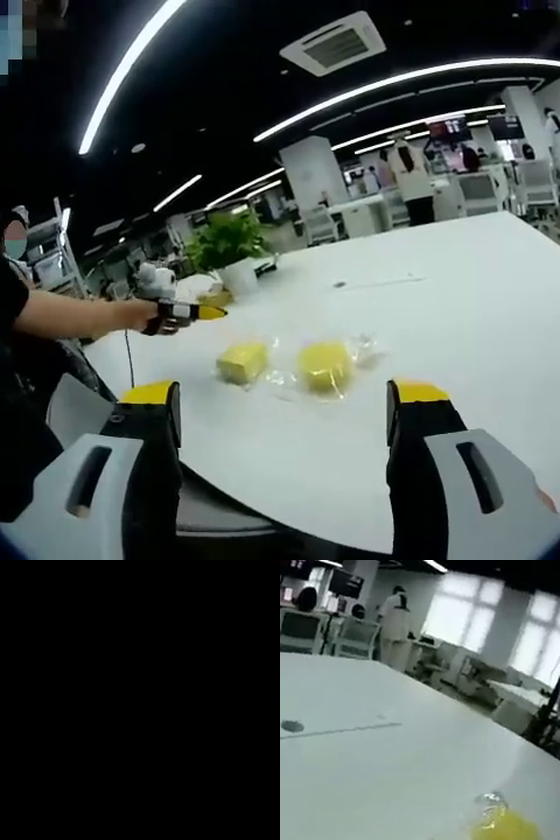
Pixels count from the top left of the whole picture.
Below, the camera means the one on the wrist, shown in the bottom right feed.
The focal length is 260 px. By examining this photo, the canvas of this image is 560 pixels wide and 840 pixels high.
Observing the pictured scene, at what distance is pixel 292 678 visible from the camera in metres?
0.627

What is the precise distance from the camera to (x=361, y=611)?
3214 millimetres

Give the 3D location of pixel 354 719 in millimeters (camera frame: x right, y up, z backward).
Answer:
(-131, -39, -508)

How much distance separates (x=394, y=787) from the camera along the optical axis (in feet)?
1.126

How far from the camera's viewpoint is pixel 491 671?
4.859 m

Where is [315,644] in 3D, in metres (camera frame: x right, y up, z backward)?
(-1.015, 0.577, -2.380)

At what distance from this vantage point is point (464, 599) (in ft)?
17.405

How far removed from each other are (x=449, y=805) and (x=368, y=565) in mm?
6871

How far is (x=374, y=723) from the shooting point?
1.722 ft

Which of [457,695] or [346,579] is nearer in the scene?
[346,579]

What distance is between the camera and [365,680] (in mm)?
845

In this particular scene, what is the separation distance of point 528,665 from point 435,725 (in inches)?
174.14

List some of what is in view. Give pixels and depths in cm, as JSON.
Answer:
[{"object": "rounder block", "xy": [504, 835], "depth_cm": 25.1}, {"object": "flat white strip", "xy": [331, 726], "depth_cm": 45.0}]

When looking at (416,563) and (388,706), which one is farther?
(416,563)

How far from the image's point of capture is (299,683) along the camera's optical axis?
2.006 ft

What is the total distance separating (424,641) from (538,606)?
7.850 ft

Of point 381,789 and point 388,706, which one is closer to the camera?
point 381,789

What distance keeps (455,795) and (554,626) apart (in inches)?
190.37
